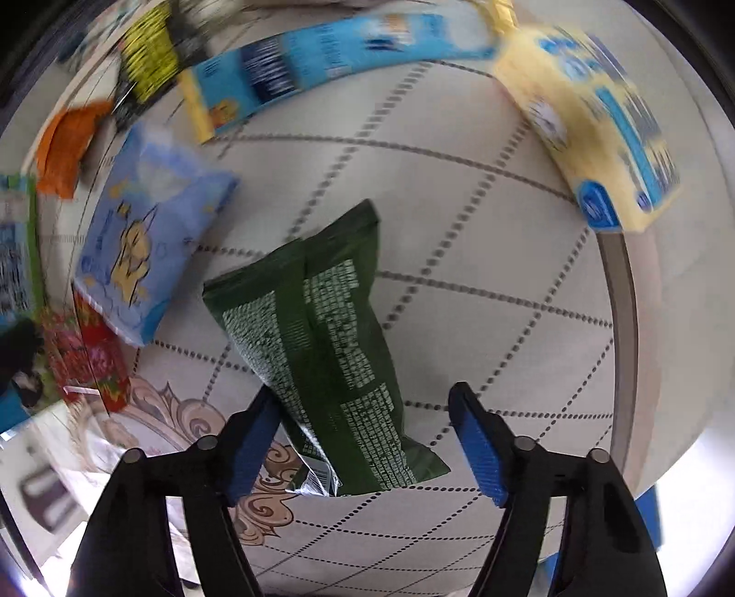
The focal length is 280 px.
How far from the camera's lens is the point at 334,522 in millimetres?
193

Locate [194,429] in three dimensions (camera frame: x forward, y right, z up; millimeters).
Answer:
(173, -129, -89)

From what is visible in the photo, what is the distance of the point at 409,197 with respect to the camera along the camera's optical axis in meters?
0.141

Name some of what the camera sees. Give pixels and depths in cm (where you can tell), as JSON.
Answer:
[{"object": "counter", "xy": [506, 294], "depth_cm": 15.1}, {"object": "dark green snack packet", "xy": [322, 349]}]

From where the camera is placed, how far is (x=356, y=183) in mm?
139

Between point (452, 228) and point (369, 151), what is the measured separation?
2.44 inches

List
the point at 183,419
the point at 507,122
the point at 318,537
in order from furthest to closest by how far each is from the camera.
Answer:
the point at 318,537, the point at 183,419, the point at 507,122

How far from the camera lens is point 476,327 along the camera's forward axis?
0.508 ft

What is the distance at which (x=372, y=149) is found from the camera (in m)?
0.135

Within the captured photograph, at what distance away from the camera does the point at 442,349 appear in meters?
0.157

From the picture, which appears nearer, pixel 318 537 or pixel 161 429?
pixel 161 429

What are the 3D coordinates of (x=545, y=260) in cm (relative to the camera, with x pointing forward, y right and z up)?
(14.5, 11.0, 3.1)

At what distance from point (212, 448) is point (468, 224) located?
0.507 feet

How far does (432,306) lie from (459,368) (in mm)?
42

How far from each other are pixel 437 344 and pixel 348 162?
11.2cm

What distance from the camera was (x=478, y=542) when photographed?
19.5cm

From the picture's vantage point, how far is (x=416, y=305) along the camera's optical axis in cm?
15.3

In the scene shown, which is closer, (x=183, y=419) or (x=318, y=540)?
(x=183, y=419)
